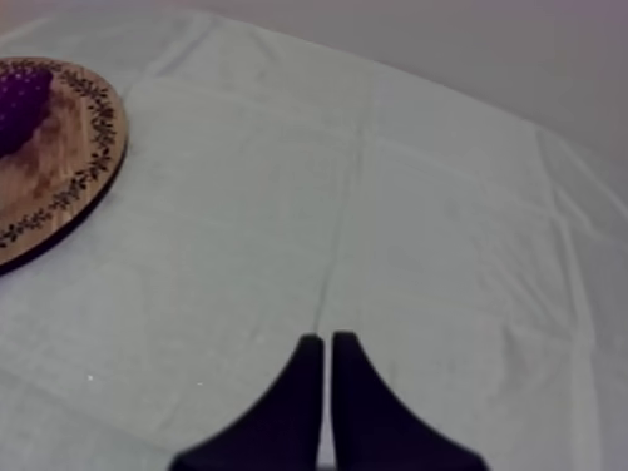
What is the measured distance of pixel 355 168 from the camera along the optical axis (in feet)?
1.42

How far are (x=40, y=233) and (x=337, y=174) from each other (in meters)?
0.25

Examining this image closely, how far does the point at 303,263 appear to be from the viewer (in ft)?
1.13

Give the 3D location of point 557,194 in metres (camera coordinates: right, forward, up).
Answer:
(0.267, 0.488, 0.045)

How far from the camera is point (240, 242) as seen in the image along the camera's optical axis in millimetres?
348

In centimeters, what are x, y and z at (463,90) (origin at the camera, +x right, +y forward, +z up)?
(19.3, 59.6, 19.0)

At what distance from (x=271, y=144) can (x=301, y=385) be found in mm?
368

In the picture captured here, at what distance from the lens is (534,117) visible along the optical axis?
59.3cm

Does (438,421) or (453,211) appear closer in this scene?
(438,421)

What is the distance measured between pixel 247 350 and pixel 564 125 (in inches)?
20.94

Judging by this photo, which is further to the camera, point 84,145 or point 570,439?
point 84,145

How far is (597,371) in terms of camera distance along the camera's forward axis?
32.0 centimetres

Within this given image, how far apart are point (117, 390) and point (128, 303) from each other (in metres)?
0.06

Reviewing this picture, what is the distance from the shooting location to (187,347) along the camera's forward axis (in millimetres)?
282

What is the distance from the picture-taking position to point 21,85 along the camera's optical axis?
35.1 cm

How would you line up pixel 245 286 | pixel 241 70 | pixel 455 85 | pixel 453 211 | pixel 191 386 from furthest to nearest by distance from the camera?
pixel 455 85
pixel 241 70
pixel 453 211
pixel 245 286
pixel 191 386

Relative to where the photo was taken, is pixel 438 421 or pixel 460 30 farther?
pixel 460 30

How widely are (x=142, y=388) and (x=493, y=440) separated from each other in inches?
8.42

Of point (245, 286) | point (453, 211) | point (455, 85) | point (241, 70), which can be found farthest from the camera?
point (455, 85)

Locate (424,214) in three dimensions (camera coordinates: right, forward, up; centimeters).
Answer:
(9.4, 40.8, 1.8)

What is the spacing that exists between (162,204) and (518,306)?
11.28 inches

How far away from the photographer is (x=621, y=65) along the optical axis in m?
0.52

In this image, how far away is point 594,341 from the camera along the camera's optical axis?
343 millimetres
